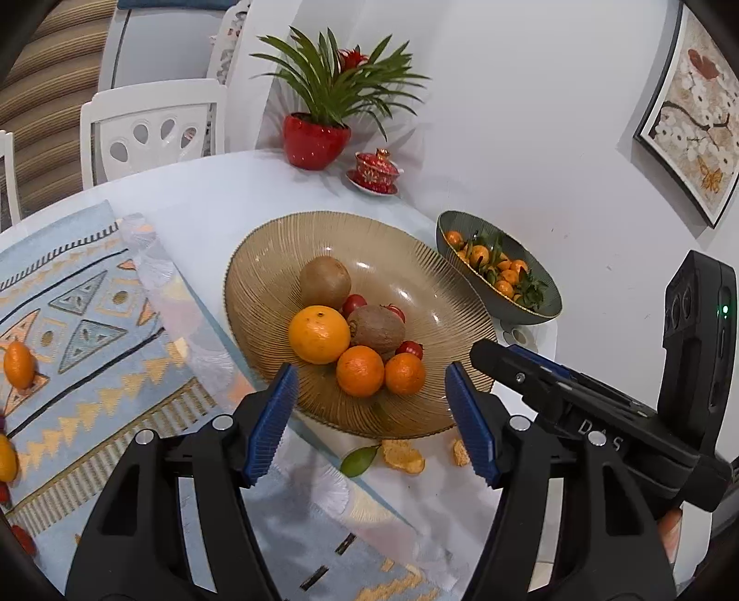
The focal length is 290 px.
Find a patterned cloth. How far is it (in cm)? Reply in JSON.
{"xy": [129, 355], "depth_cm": 17.9}
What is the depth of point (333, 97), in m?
0.479
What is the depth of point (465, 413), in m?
0.090
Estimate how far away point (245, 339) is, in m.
0.211
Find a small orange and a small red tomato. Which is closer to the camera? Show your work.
Small orange: at (360, 370), depth ≈ 23.6 cm
Small red tomato: at (411, 347), depth ≈ 28.7 cm
Compare the depths: 23.6 < 28.7
Answer: small orange
